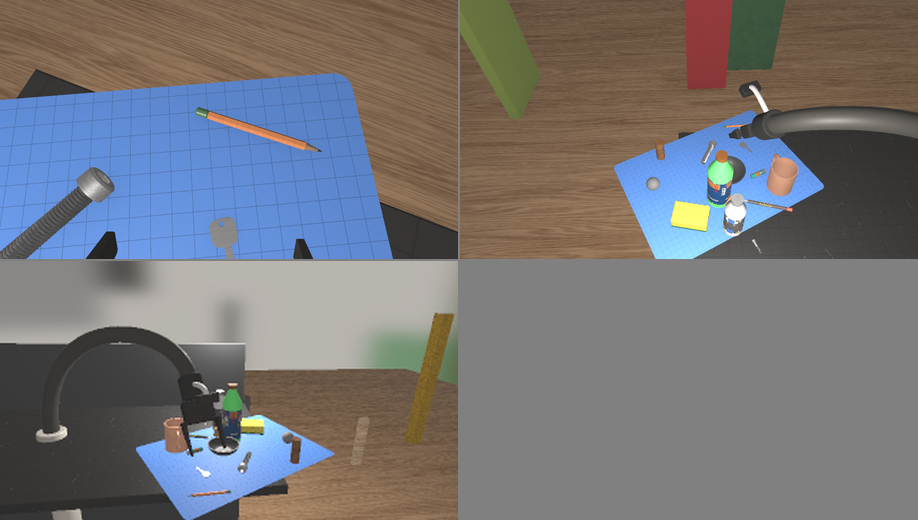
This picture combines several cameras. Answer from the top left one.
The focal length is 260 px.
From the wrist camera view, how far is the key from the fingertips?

Approx. 6.6 cm

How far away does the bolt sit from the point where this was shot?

Approx. 18.8 cm

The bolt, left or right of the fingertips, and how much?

Left 10.8 cm

